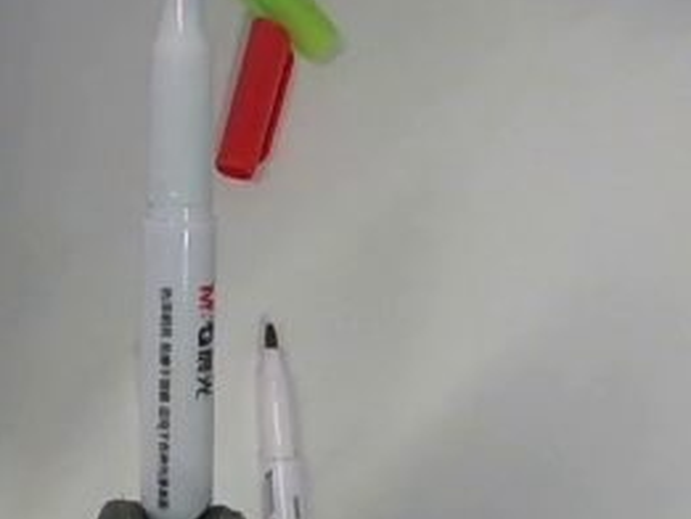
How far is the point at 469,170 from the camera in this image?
309 millimetres

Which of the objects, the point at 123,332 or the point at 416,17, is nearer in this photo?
the point at 123,332

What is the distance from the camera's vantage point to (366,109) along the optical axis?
300 mm

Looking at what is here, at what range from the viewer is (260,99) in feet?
0.916

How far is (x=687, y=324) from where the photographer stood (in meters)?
0.329

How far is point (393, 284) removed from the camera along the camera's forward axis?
292mm

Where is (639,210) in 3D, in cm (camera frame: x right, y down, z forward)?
(8.8, -1.4, 32.9)

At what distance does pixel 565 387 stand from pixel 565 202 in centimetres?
5.5

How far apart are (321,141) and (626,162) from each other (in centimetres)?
9.9

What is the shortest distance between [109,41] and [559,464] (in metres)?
0.171

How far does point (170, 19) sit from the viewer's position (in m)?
0.134

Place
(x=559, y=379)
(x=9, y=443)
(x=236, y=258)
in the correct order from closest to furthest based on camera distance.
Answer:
(x=9, y=443) < (x=236, y=258) < (x=559, y=379)

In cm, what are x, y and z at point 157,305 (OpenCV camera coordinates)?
(-2.4, 0.6, 13.3)

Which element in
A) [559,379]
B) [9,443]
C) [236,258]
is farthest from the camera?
[559,379]

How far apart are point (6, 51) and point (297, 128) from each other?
79 millimetres

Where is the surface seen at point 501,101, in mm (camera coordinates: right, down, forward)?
(44, -45, 317)

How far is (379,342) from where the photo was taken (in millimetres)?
288

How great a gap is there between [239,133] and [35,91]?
53 millimetres

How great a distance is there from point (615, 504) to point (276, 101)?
0.498ft

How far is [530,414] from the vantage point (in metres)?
0.302

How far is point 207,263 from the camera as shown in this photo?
0.134m
